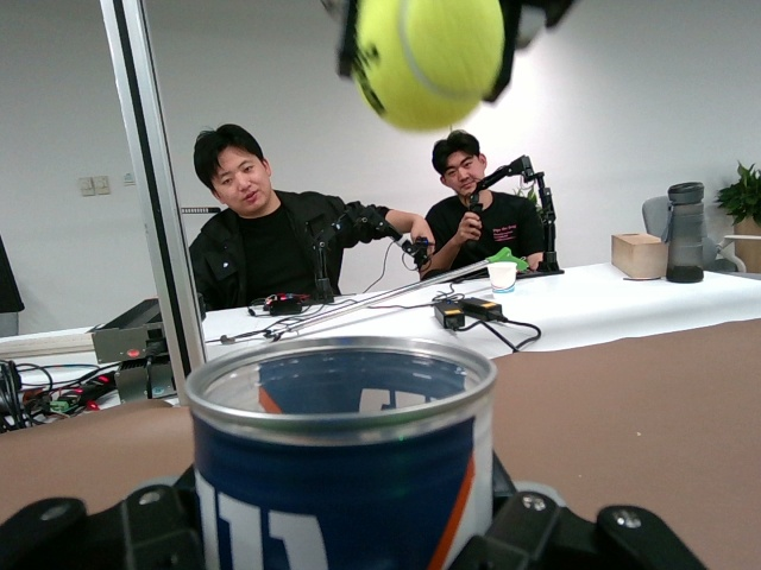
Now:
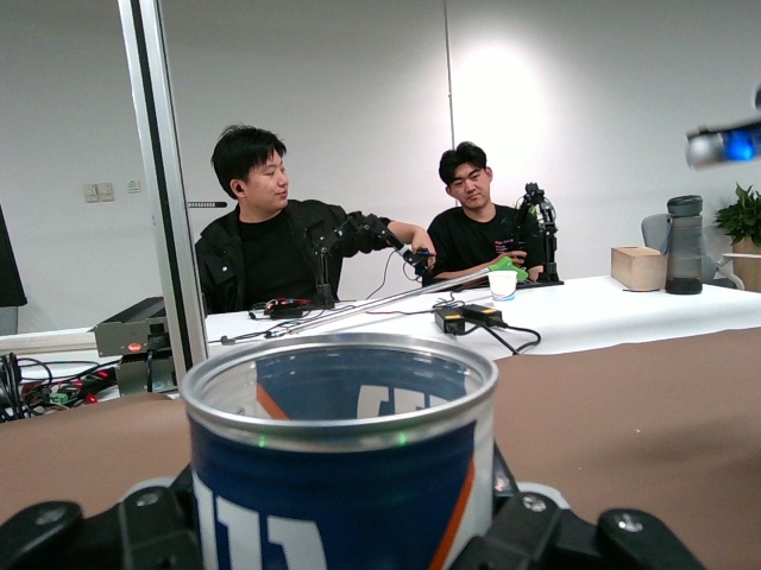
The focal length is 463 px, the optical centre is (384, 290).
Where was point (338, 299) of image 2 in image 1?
[338, 292]
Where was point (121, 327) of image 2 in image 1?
[119, 333]
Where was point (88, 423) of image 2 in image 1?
[89, 432]
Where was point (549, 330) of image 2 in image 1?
[549, 324]
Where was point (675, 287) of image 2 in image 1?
[676, 276]
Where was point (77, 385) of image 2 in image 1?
[78, 392]
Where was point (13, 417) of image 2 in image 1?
[14, 426]
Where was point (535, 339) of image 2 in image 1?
[535, 334]
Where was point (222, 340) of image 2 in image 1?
[222, 339]
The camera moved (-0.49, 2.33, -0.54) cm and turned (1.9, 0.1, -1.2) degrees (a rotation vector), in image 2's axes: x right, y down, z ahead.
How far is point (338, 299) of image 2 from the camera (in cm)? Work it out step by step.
Same point in image 1: (338, 292)
Lens distortion: small
Corrected for the turn = (338, 292) rotated by (-1.9, -0.1, 1.2) degrees = (337, 306)
Shift in y = 306 - 299 = 7 px, too small to triangulate
Estimated depth ~ 141.2 cm
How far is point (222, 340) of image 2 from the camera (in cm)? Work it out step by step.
Same point in image 1: (222, 339)
Lens distortion: small
Corrected for the turn = (222, 339) rotated by (-1.9, -0.1, 1.2) degrees = (219, 351)
Shift in y = 351 - 340 = 11 px
Pixels from centre = 351 - 290 = 61 px
Depth = (focal length * move down - pixels from centre * move ahead) / shift = (463 * 2.33 - 61 * (-0.54)) / 11 = (1078.79 - (-32.94)) / 11 = 1111.73 / 11 = 101.1 cm
